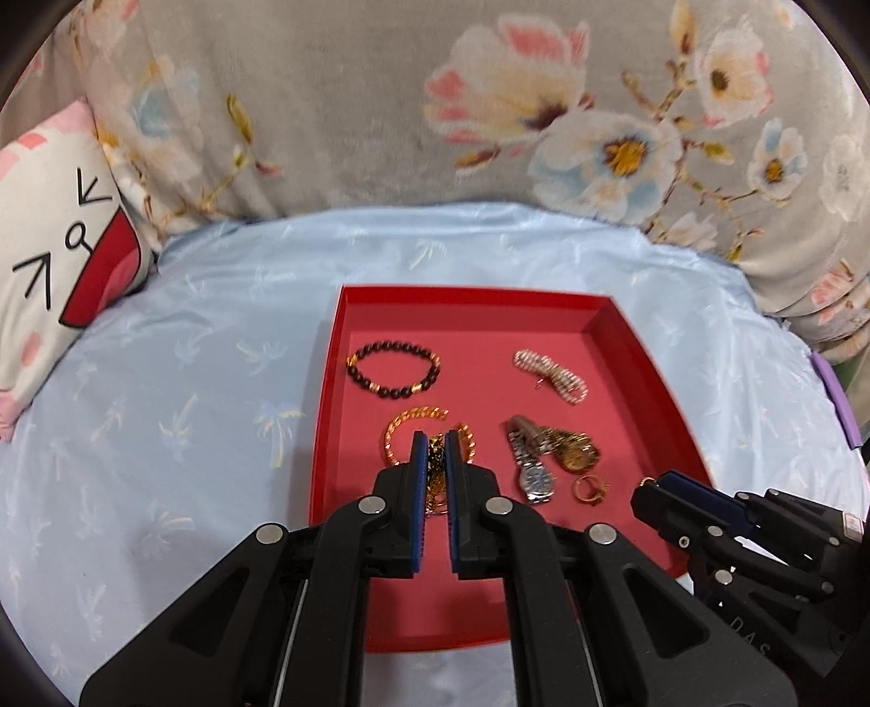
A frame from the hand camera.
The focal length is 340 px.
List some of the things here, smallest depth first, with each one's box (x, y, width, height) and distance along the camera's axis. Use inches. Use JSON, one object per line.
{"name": "gold ring", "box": [571, 473, 38, 33], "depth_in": 7.8}
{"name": "gold bangle", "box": [383, 406, 93, 60], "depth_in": 8.7}
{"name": "red box", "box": [309, 286, 401, 366], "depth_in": 9.2}
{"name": "black bead bracelet", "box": [346, 340, 94, 59], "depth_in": 9.7}

